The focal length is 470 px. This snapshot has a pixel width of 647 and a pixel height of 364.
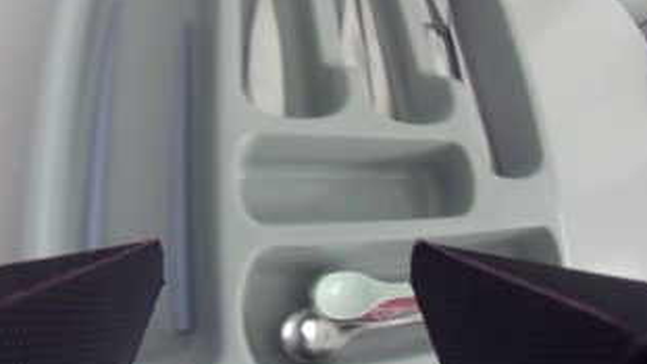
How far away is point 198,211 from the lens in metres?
0.220

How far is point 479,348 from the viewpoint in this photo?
0.082m

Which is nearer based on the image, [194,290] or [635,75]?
[194,290]

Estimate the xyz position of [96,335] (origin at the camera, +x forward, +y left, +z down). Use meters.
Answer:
(0.075, 0.040, 0.029)

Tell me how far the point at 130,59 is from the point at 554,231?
267 millimetres

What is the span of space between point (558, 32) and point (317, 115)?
0.307 meters

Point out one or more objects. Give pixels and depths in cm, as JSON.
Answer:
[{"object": "drawer organizer", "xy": [73, 50], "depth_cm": 20.0}]

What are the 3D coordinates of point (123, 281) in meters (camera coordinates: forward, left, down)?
(0.085, 0.038, 0.020)

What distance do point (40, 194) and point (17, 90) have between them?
3.55 inches

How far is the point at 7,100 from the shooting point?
21.2 centimetres

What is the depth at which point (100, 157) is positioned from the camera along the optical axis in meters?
0.218

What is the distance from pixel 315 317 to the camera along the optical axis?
0.223 metres

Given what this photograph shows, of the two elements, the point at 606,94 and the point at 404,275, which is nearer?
the point at 404,275

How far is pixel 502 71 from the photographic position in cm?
30.0

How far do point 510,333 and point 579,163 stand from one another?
0.336 meters

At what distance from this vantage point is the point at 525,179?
26.0cm

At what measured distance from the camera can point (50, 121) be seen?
17.6cm

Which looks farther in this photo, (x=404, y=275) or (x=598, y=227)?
(x=598, y=227)
